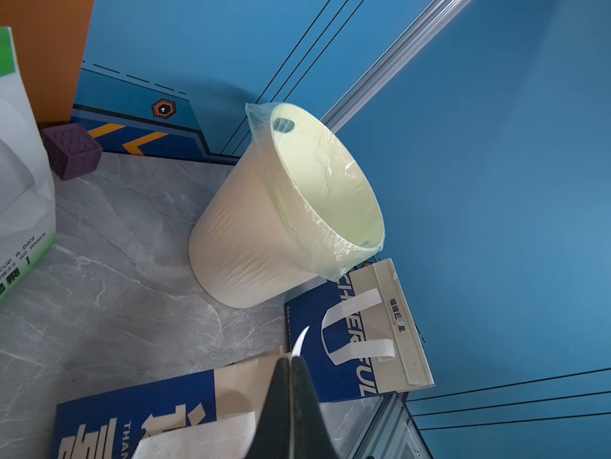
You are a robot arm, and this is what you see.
What's the z-distance of pixel (235, 371) from the camera? Report lengths in cm.
Answer: 23.3 cm
Please estimate how far pixel (162, 78) lies from pixel (539, 430). Report lengths in cm.
Answer: 101.5 cm
What's the depth of pixel (313, 319) in this frame? Report lengths in cm.
Answer: 53.0 cm
